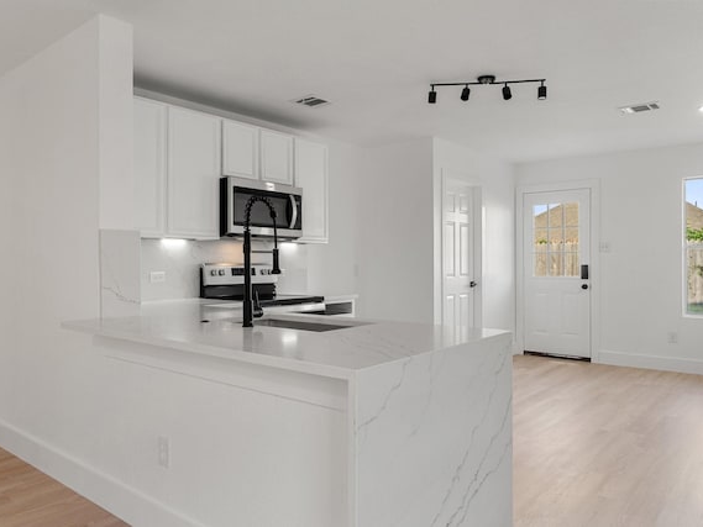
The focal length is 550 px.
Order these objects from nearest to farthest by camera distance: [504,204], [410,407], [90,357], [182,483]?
[410,407] → [182,483] → [90,357] → [504,204]

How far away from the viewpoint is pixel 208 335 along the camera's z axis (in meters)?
2.05

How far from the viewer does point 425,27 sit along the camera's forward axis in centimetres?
283

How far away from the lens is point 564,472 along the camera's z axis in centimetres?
305

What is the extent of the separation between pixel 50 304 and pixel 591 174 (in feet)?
18.6

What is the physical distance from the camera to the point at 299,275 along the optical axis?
16.6 feet

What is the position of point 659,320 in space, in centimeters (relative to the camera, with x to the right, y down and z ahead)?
(329, 61, 596)

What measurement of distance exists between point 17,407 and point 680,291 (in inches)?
238

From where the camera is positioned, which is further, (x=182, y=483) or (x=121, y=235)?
(x=121, y=235)

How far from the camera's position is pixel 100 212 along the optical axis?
104 inches

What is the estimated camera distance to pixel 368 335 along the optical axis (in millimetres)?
2047

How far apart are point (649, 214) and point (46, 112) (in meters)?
5.74

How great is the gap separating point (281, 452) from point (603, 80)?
3.26 metres

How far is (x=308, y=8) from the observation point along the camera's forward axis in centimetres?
261

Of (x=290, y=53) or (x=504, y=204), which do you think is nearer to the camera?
(x=290, y=53)

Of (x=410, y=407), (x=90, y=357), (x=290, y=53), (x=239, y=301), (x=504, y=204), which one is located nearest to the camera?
(x=410, y=407)

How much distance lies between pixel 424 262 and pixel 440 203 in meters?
0.60

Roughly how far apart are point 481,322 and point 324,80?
3.42 m

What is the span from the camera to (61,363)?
2.89 metres

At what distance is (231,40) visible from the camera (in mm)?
2984

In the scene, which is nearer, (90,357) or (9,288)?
(90,357)

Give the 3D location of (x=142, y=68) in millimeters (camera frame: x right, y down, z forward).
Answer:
(-1292, -1207, 3386)

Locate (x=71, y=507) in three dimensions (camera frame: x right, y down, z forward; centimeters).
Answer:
(-132, 115, 256)
